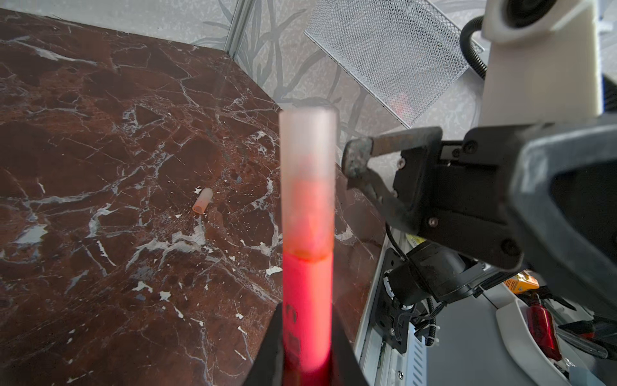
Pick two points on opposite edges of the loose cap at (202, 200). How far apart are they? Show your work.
Physical span ≈ 3.8 cm
Edge pixels: (196, 213), (209, 188)
Span in the image = √((209 - 196)² + (213 - 188)²) = 28 px
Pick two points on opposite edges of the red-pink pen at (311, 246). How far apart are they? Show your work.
Physical span ≈ 1.4 cm
Edge pixels: (282, 246), (333, 246)
Span in the image = 333 - 282 = 51 px
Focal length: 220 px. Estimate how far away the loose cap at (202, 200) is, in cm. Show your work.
Depth = focal length · physical span / span in the image = 220 · 3.8 / 28 = 29.9 cm
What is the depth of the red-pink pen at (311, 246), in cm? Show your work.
Depth = focal length · physical span / span in the image = 220 · 1.4 / 51 = 6.0 cm
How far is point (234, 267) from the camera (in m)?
0.284
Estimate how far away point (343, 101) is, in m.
0.658
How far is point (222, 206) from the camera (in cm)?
33.0
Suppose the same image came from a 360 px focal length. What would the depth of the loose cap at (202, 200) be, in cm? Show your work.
Depth = focal length · physical span / span in the image = 360 · 3.8 / 28 = 48.9 cm
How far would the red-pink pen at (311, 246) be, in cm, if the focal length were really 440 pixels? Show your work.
Depth = focal length · physical span / span in the image = 440 · 1.4 / 51 = 12.1 cm
